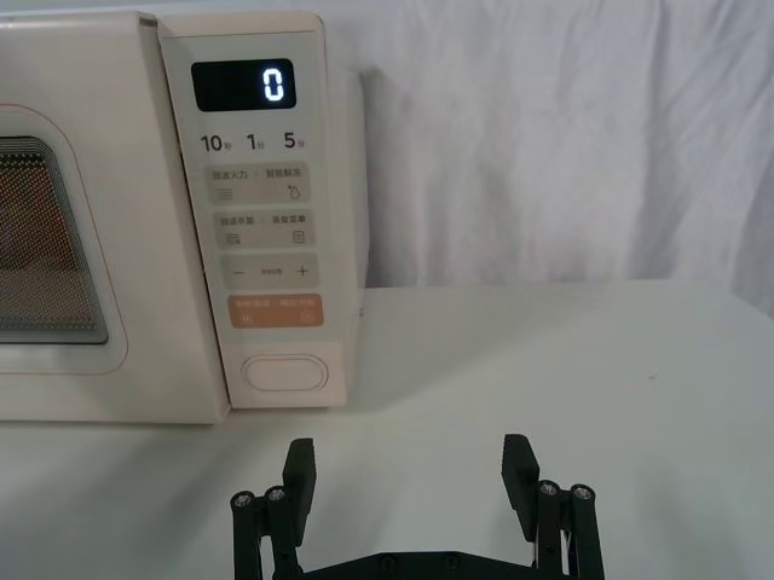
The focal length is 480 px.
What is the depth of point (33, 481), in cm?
29.0
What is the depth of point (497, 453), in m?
0.30
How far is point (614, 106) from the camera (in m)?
0.53
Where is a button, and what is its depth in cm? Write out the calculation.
Position in the image: (287, 373)
Edge pixels: (244, 373), (327, 373)
Apparent size = 327 - 244 = 83 px
Physical size ≈ 5.4 cm
Depth = focal length × physical size / apparent size = 480 × 5.4 / 83 = 31.2 cm
